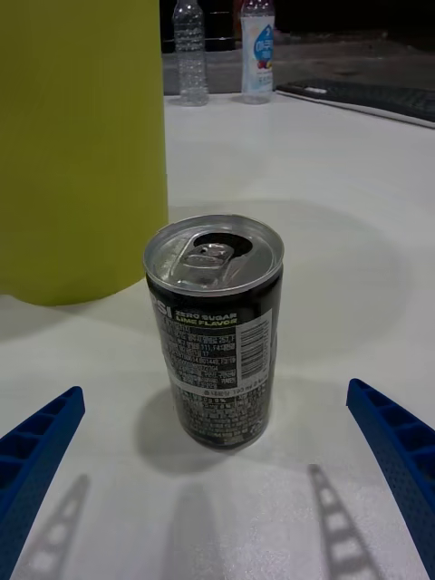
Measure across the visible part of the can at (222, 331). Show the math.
Physical size ≈ 4.6 cm
Edge pixels: (159, 331), (275, 331)
Size in pixels = 275 - 159 = 116 px
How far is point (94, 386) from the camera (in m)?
0.214
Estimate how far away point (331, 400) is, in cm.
19.8
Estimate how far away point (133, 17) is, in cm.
19.3
